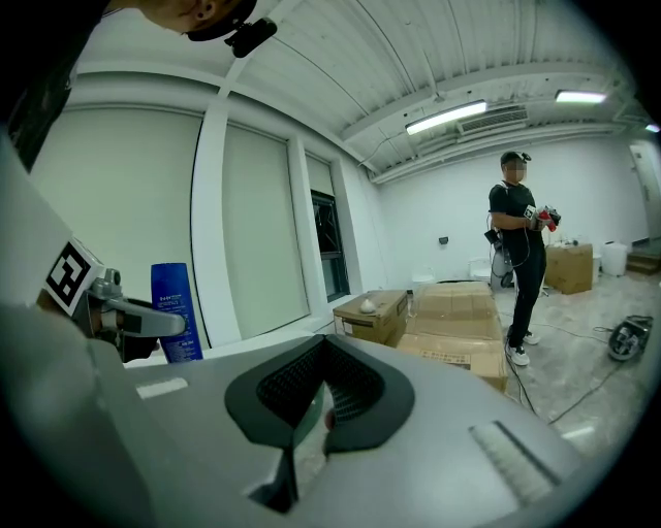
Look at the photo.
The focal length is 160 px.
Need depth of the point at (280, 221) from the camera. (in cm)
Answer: The camera is separated from the point at (280, 221) by 149.0 cm.
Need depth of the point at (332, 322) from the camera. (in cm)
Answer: The camera is separated from the point at (332, 322) by 157.8 cm.
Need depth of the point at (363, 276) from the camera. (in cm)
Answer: The camera is separated from the point at (363, 276) by 211.4 cm.
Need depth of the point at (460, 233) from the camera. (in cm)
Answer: The camera is separated from the point at (460, 233) by 225.0 cm.
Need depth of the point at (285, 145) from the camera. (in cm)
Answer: The camera is separated from the point at (285, 145) by 162.8 cm.
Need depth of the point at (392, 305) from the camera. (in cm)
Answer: The camera is separated from the point at (392, 305) by 119.6 cm.
